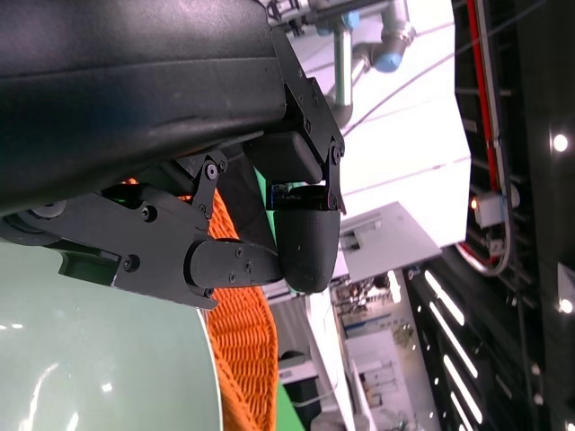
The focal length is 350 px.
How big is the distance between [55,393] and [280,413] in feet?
1.637

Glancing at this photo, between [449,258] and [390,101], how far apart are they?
374.5cm

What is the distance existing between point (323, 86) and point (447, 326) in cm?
476.7

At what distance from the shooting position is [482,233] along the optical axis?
15.428ft

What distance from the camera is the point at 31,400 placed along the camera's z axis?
0.681ft

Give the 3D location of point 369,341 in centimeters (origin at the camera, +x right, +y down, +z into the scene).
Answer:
(121.0, 198.5, 555.2)

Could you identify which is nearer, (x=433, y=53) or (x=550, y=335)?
(x=433, y=53)

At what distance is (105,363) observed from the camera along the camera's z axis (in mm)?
240

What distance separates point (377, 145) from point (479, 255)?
370.5 centimetres

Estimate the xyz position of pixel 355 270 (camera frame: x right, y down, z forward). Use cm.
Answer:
(24.3, 21.3, 138.3)

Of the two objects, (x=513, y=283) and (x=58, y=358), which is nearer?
(x=58, y=358)

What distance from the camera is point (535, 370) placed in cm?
445.3

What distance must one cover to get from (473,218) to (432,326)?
70.77 inches

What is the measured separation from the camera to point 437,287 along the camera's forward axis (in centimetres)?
521.1

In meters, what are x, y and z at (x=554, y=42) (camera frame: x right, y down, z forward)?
(2.093, -1.391, 2.777)

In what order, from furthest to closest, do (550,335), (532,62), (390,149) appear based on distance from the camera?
(550,335)
(532,62)
(390,149)

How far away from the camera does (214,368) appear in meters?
0.242

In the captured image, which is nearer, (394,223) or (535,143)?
(394,223)

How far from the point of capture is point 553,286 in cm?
371.8

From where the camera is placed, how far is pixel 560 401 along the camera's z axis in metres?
4.241

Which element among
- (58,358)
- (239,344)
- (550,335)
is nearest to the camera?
(58,358)

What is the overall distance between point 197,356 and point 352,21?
1343mm

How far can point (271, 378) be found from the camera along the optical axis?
39.9 cm
